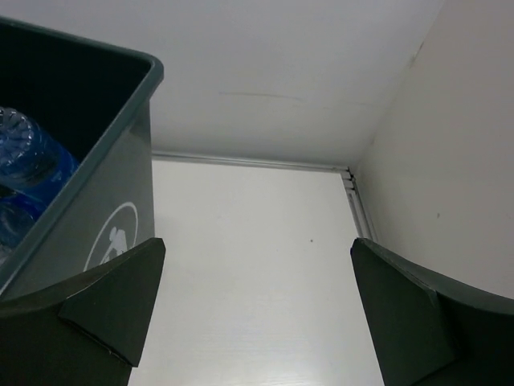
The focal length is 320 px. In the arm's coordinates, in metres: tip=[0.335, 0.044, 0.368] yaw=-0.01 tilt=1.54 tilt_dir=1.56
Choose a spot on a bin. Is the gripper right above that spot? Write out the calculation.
Bin: at (86, 88)
Going straight down, the gripper lands at: (218, 384)
Offset right in the picture: about -0.181 m
Offset up in the picture: about 0.241 m
Picture right, in the arm's axes = (cos(yaw), sin(yaw)) = (cos(-0.01), sin(-0.01)) = (1.000, -0.010)
Picture up, in the arm's axes = (-sin(yaw), cos(yaw)) = (0.010, 1.000)
Move = offset right * picture right + offset up * picture up = -0.181 * (1.000, -0.010) + 0.241 * (0.010, 1.000) = (-0.179, 0.243) m
New position = tip + move = (0.335, 0.044) + (-0.179, 0.243) = (0.156, 0.287) m
Distance to move = sqrt((-0.179)^2 + 0.243^2) = 0.302 m
Lined up (within 0.02 m)? 0.302 >= 0.02, so no
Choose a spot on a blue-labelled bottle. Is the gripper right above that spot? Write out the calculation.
Blue-labelled bottle: at (36, 165)
Going straight down, the gripper lands at: (218, 384)
Offset right in the picture: about -0.186 m
Offset up in the picture: about 0.123 m
Picture right, in the arm's axes = (cos(yaw), sin(yaw)) = (cos(-0.01), sin(-0.01)) = (1.000, -0.010)
Picture up, in the arm's axes = (-sin(yaw), cos(yaw)) = (0.010, 1.000)
Move = offset right * picture right + offset up * picture up = -0.186 * (1.000, -0.010) + 0.123 * (0.010, 1.000) = (-0.185, 0.125) m
New position = tip + move = (0.335, 0.044) + (-0.185, 0.125) = (0.150, 0.169) m
Distance to move = sqrt((-0.185)^2 + 0.125^2) = 0.223 m
Lined up (within 0.02 m)? 0.223 >= 0.02, so no
